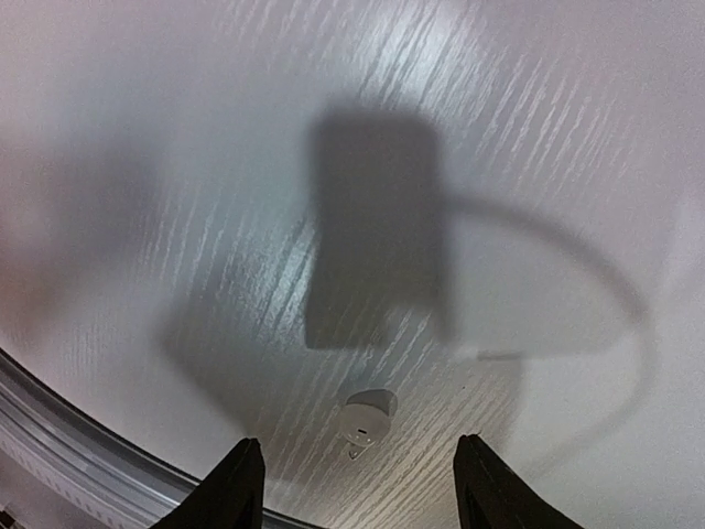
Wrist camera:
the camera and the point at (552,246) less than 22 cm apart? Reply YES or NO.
YES.

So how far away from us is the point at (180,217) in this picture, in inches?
Approximately 4.4 in.

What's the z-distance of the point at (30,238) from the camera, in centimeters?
Approximately 12.1 cm.

